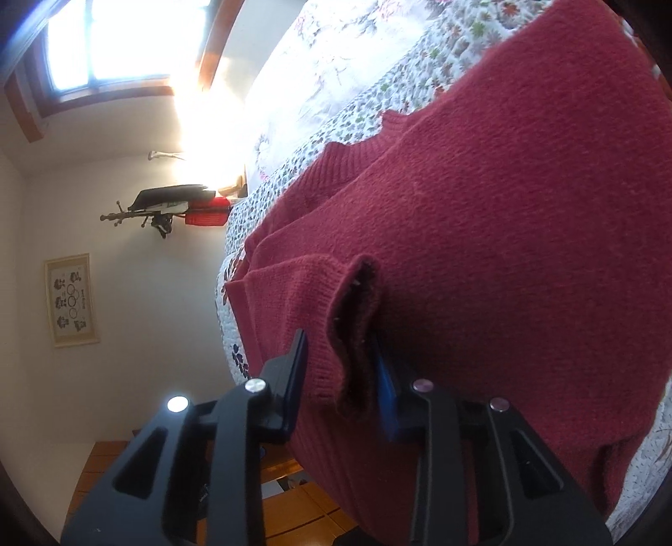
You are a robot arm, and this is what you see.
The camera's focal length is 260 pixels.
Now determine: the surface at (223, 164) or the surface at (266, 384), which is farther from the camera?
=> The surface at (223, 164)
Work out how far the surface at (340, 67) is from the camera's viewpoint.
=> Around 479 millimeters
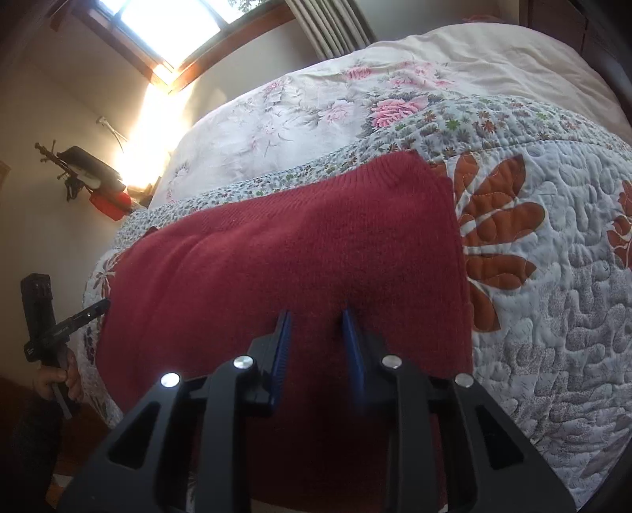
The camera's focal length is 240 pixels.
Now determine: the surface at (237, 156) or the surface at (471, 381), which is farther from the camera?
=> The surface at (237, 156)
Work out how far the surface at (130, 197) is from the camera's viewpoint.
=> Around 1818 millimeters
